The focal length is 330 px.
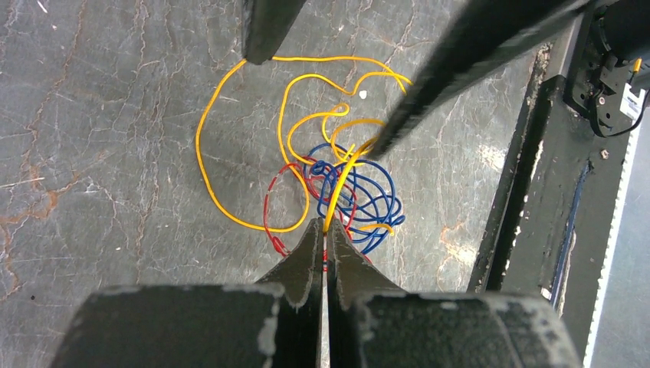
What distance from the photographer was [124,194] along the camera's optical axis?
20.1cm

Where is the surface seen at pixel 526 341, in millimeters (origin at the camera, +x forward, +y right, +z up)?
(30, 18, -15)

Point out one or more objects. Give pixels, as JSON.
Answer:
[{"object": "yellow wire", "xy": [230, 218]}, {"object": "blue wire", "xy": [375, 198]}, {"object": "red wire", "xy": [266, 208]}]

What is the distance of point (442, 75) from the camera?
8.1 cm

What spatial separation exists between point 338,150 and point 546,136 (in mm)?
221

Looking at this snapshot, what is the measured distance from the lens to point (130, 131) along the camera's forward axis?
205mm

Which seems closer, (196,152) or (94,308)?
(94,308)

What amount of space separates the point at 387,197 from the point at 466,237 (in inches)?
3.28

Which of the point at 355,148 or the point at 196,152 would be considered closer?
the point at 196,152

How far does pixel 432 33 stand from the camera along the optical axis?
0.29m

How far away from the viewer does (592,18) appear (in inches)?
13.73

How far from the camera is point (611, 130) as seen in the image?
0.35 metres

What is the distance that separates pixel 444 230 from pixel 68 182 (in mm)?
266

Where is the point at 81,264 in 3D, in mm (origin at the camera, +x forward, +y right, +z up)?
(191, -145, -47)

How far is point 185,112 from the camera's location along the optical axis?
21.7 centimetres

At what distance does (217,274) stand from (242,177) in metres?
0.07

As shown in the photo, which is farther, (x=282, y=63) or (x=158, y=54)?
(x=282, y=63)

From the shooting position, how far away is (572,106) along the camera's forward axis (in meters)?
0.34
